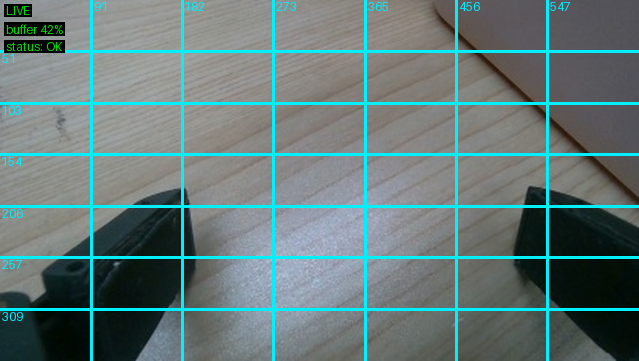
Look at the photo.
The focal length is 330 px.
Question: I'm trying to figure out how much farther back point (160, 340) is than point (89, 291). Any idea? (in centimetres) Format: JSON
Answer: {"answer_cm": 4.0}

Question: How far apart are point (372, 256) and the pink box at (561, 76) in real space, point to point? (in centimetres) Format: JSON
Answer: {"answer_cm": 8.9}

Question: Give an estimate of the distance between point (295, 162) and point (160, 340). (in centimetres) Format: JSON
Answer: {"answer_cm": 6.8}

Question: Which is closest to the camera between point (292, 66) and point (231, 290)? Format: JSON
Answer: {"answer": "point (231, 290)"}

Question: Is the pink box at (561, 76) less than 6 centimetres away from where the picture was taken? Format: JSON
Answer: {"answer": false}

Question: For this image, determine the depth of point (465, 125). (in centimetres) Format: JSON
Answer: {"answer_cm": 12.6}

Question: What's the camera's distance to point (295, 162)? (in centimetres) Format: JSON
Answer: {"answer_cm": 11.8}

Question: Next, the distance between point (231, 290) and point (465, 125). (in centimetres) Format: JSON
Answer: {"answer_cm": 10.2}

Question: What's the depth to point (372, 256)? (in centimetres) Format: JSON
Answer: {"answer_cm": 10.4}

